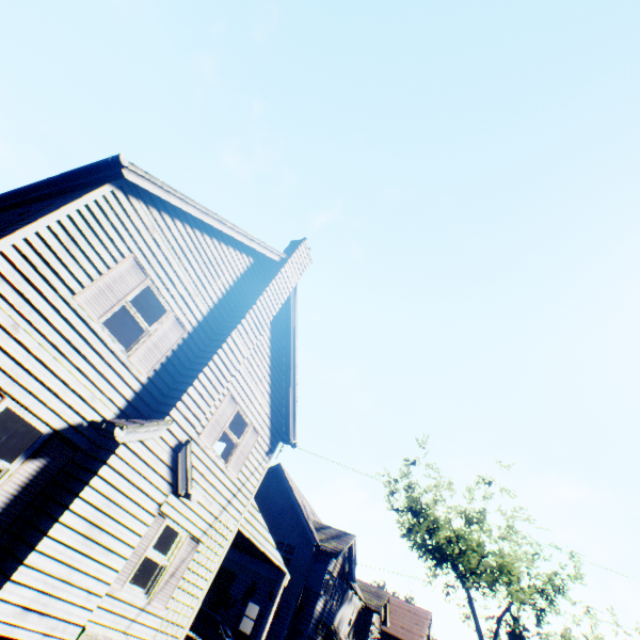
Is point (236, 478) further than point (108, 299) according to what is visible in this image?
Yes

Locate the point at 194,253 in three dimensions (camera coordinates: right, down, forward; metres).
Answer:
(-3.47, -1.83, 9.24)

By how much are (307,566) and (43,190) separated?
25347 millimetres

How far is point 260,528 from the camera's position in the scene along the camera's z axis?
486 inches

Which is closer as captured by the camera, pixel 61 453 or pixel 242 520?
pixel 61 453

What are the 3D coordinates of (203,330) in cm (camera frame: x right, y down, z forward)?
(-335, 29, 961)

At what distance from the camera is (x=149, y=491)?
25.0 ft

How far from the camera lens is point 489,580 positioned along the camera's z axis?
108 ft

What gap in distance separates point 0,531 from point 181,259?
6.33 m

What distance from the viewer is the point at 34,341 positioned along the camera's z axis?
6.06 m

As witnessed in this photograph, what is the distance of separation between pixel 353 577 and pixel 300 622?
6.04 meters

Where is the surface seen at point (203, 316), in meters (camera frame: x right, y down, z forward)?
(-3.35, -0.11, 9.60)

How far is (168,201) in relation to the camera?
26.2ft

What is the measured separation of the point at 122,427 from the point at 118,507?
170 centimetres

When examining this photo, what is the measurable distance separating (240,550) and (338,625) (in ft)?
65.6

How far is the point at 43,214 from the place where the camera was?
21.7 ft

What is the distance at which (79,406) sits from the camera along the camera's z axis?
22.2ft

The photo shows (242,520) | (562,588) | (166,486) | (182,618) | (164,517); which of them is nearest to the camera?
(166,486)

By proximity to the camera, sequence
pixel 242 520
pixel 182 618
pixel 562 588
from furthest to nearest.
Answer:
pixel 562 588, pixel 242 520, pixel 182 618

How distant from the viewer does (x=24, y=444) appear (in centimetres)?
628

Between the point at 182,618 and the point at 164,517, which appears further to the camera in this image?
the point at 182,618

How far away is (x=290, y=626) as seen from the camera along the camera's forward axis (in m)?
21.3

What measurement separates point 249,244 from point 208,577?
10.1 meters
